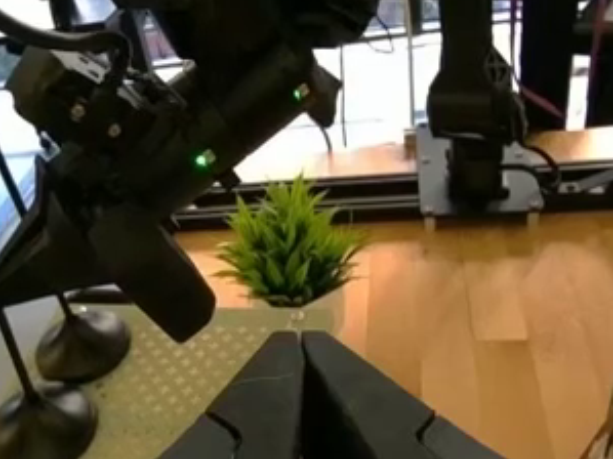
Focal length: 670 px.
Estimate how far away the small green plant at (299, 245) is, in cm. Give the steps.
Real span ≈ 11.2 cm
Edge pixels: (230, 217), (351, 267)
Apparent span = √((351 - 230)² + (267 - 217)²) = 131 px
Depth = focal length · real span / apparent span = 670 · 11.2 / 131 = 57.3 cm
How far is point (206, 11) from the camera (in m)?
0.298
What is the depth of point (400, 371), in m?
0.587
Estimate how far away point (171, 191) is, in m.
0.340
